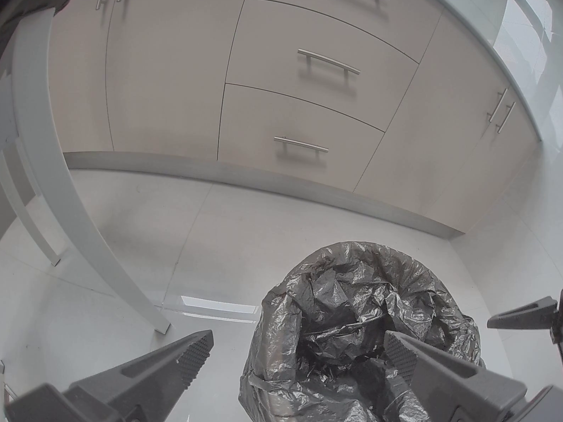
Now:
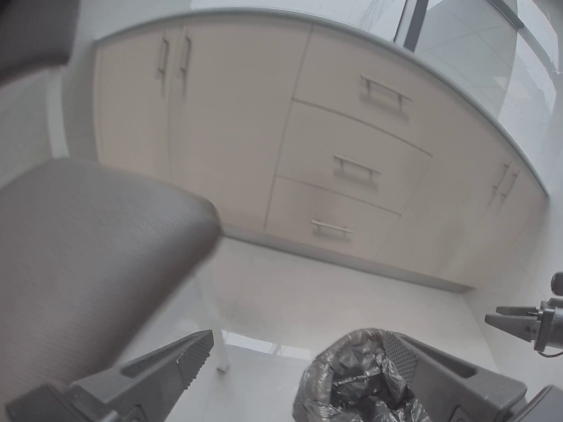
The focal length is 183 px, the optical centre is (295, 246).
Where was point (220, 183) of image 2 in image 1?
[161, 103]
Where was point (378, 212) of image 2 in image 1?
[357, 128]
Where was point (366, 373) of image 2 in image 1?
[360, 318]
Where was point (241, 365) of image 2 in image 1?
[187, 324]
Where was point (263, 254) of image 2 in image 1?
[220, 192]
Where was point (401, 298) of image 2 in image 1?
[387, 240]
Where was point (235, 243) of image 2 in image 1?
[187, 183]
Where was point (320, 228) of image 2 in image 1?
[286, 149]
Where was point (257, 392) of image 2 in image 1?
[209, 359]
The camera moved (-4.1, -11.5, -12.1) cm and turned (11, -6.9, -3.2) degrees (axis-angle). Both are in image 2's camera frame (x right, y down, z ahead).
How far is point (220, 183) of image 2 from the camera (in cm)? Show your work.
Same point in image 1: (161, 103)
Lens distortion: too large to triangulate
Depth by eye ≈ 56.9 cm
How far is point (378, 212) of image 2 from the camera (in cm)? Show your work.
Same point in image 1: (357, 128)
Lens distortion: too large to triangulate
Depth by eye ≈ 59.4 cm
